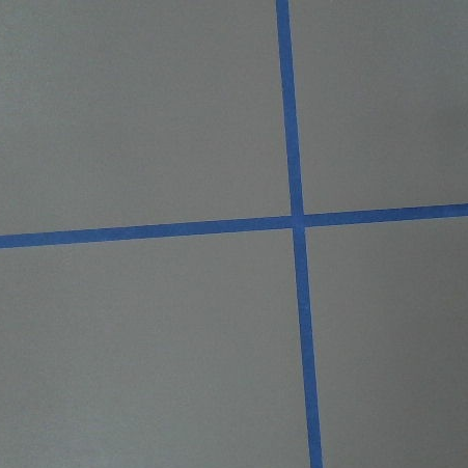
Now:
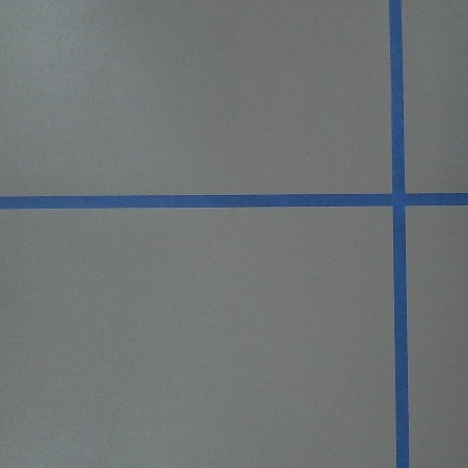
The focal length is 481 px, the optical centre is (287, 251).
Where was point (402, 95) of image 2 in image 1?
[294, 119]
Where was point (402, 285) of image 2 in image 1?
[305, 304]
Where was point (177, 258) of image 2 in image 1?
[85, 293]
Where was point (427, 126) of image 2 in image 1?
[320, 147]
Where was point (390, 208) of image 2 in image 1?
[290, 230]
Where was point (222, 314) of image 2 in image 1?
[133, 344]
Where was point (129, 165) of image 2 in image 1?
[29, 204]
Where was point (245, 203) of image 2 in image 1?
[148, 234]
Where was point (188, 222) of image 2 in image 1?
[92, 256]
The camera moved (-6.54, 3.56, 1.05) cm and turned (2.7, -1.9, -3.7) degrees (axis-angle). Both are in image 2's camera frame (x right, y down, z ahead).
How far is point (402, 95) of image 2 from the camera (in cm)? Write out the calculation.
Match in image 1: (294, 119)
Lens distortion: small
Without the rotation = (294, 119) rotated by (-2.7, 1.9, 3.7) degrees = (317, 144)
Parallax in x = 317 - 402 = -85 px
Pixels from centre = 317 - 287 = 30 px
Depth = (focal length · move right - pixels from centre · move ahead) / parallax = (481 · (-6.54) - 30 · 1.05) / (-85) = (-3145.74 - 31.5) / (-85) = -3177.24 / (-85) = 37.4 cm
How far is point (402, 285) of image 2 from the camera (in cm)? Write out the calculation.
Match in image 1: (305, 304)
Lens distortion: small
Without the rotation = (305, 304) rotated by (-2.7, 1.9, 3.7) degrees = (317, 329)
Parallax in x = 317 - 402 = -85 px
Pixels from centre = 317 - 287 = 30 px
Depth = (focal length · move right - pixels from centre · move ahead) / parallax = (481 · (-6.54) - 30 · 1.05) / (-85) = (-3145.74 - 31.5) / (-85) = -3177.24 / (-85) = 37.4 cm
